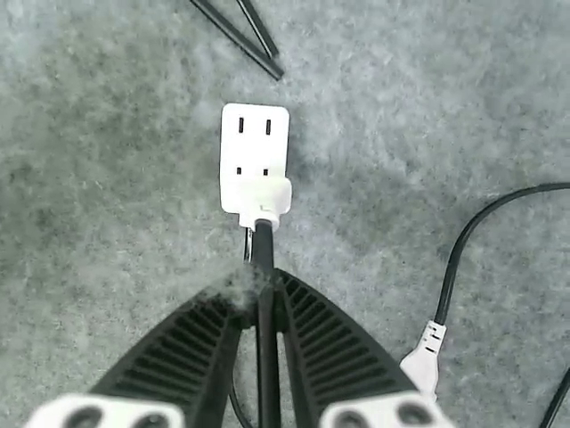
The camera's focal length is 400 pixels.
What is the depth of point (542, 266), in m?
0.22
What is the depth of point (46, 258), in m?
0.20
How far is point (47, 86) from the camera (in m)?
0.19
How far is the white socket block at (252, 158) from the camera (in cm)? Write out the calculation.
Real size ≈ 2.9 cm
Opposite edges: (221, 157), (286, 160)
Size in the image = √((286 − 221)² + (160 − 157)²) = 65 px
Depth = focal length × real size / size in the image = 400 × 2.9 / 65 = 17.8 cm
